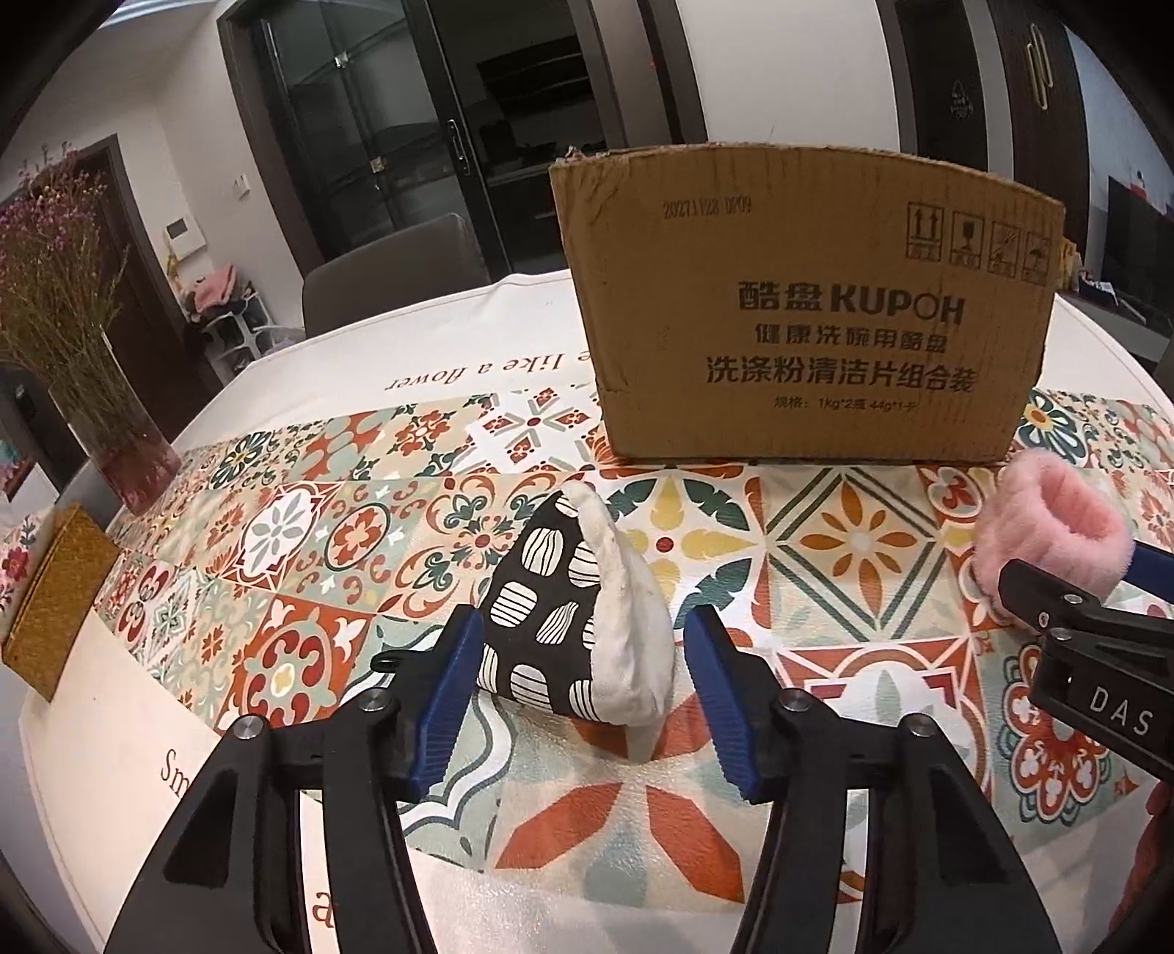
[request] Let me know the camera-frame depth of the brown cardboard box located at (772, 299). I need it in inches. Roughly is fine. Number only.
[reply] 6
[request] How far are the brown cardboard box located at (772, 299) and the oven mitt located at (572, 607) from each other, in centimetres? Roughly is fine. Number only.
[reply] 14
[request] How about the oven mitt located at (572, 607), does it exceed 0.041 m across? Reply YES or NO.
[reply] YES
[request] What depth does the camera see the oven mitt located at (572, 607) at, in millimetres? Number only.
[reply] 138
